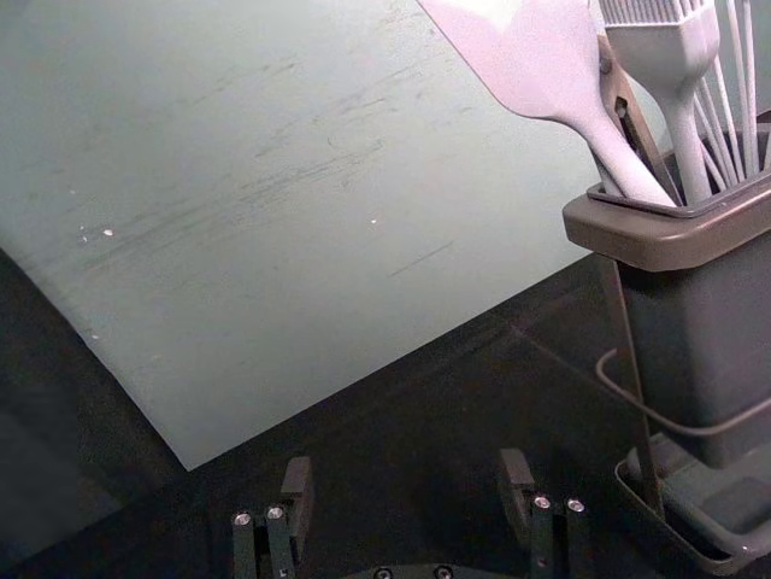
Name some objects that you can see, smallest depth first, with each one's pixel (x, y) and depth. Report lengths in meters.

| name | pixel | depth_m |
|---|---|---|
| white silicone brush | [669, 46] | 0.169 |
| white silicone spatula | [540, 58] | 0.186 |
| dark gray utensil holder | [695, 281] | 0.208 |

